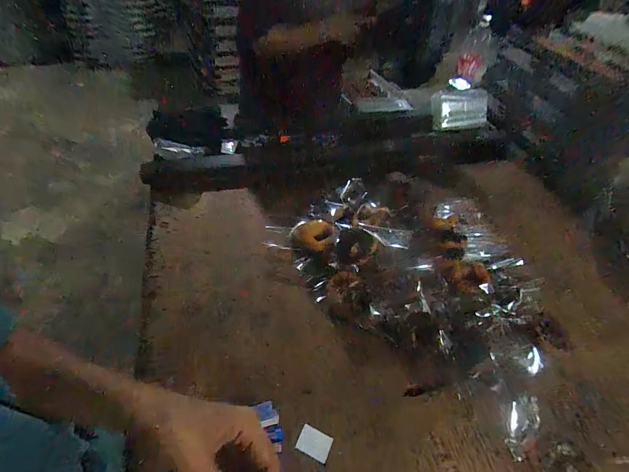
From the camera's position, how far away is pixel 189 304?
0.654m

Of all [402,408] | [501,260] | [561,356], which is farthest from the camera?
[501,260]

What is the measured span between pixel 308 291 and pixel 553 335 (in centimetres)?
51.0

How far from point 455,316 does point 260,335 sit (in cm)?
39.0

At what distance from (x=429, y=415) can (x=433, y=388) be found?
45 millimetres

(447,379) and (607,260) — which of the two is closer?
(447,379)

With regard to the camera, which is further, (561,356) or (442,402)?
(561,356)

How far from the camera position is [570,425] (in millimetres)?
546

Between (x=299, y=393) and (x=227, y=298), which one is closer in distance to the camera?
(x=299, y=393)

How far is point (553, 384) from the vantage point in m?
0.592

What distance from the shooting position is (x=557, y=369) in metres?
0.610

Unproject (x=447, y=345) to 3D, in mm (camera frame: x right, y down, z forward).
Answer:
(252, 208, 604)

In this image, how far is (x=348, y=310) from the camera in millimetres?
644

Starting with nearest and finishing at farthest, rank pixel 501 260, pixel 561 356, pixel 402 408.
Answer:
pixel 402 408 → pixel 561 356 → pixel 501 260

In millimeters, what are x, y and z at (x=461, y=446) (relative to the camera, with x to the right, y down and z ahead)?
(245, 349, 527)

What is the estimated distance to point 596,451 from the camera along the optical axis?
20.63 inches

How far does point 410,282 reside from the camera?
64.1 cm

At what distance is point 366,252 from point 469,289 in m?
0.231

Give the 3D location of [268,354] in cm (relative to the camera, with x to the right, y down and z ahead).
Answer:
(-8.9, 22.8, 61.0)

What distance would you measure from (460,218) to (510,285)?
184 millimetres

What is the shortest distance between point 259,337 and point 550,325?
0.601 meters

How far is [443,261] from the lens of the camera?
0.668 m

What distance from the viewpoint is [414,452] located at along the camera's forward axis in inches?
20.41
